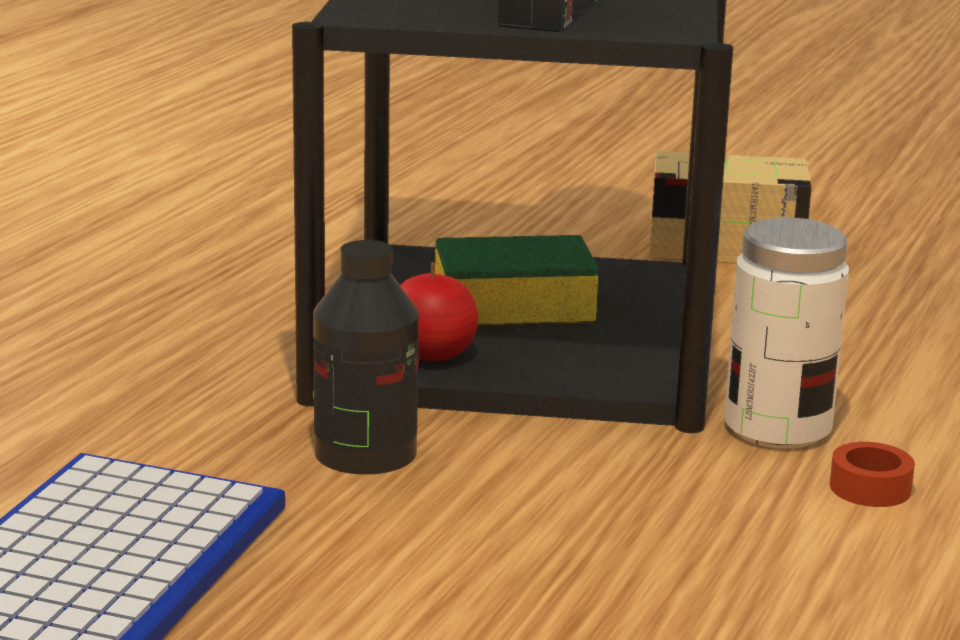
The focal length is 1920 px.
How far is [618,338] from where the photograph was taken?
4.244 ft

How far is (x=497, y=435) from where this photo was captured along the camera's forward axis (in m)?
1.183

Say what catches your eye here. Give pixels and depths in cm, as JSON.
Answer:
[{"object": "jar", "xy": [786, 332], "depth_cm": 114.1}]

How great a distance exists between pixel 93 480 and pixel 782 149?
2.878ft

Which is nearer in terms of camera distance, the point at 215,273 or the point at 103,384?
the point at 103,384

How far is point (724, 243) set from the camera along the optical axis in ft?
4.825

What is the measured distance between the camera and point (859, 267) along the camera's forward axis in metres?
1.475

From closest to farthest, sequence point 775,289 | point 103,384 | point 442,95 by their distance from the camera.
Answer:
point 775,289 < point 103,384 < point 442,95

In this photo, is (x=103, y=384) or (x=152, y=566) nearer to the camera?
(x=152, y=566)

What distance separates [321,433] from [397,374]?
0.201 ft

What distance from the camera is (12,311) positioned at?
4.428 ft

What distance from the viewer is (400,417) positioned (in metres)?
1.124

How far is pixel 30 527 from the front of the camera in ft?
3.359

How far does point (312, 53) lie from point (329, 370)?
0.187 m

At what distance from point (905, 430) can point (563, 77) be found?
2.801 ft

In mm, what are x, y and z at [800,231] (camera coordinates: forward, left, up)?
(1155, -192, 53)

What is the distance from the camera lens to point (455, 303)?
1223 mm

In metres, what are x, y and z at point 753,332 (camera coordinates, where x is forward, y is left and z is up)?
(1.151, -0.164, -0.007)
